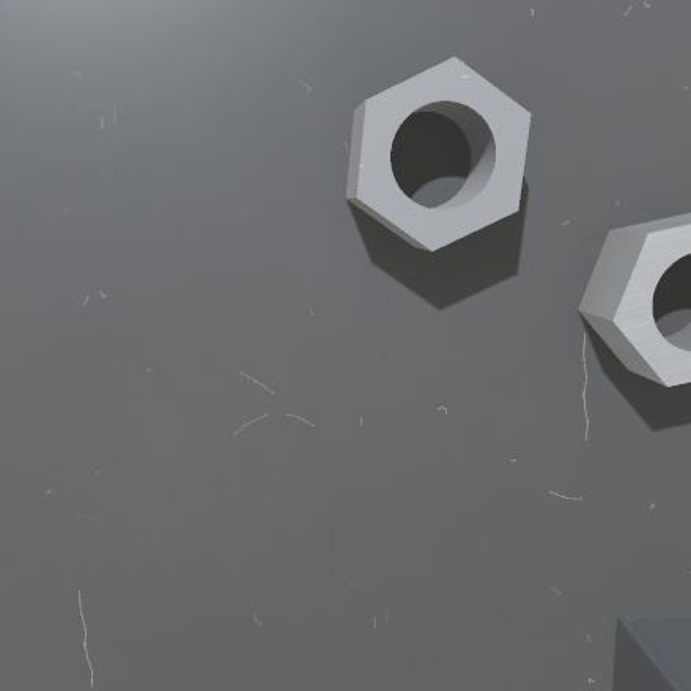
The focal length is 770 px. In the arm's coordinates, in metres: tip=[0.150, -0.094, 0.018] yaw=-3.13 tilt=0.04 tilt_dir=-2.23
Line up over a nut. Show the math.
Nut: at (484, 133)
Where the gripper would land: (265, 435)
Gap right in the picture ≈ 0.055 m
Gap up in the picture ≈ 0.078 m
Picture right, in the arm's axes = (cos(yaw), sin(yaw)) = (cos(-3.13), sin(-3.13)) = (-1.000, -0.012)
Picture up, in the arm's axes = (-sin(yaw), cos(yaw)) = (0.012, -1.000)
Move = gap right * picture right + gap up * picture up = 0.055 * (-1.000, -0.012) + 0.078 * (0.012, -1.000) = (-0.054, -0.079) m
Goal = tip + move = (0.150, -0.094) + (-0.054, -0.079) = (0.096, -0.173) m
Distance to move = sqrt((-0.054)^2 + (-0.079)^2) = 0.096 m
Lined up already (within 0.02 m)? 0.096 >= 0.02, so no
